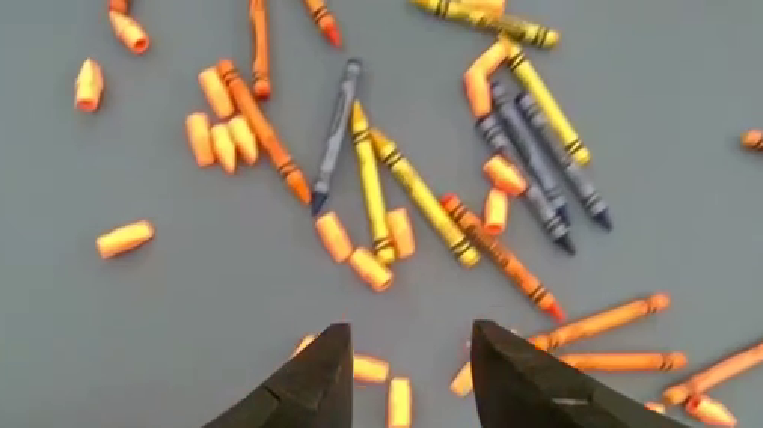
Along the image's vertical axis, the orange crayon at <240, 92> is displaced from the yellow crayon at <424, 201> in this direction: up.
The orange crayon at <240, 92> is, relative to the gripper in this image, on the left.
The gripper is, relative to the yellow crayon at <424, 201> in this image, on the left.
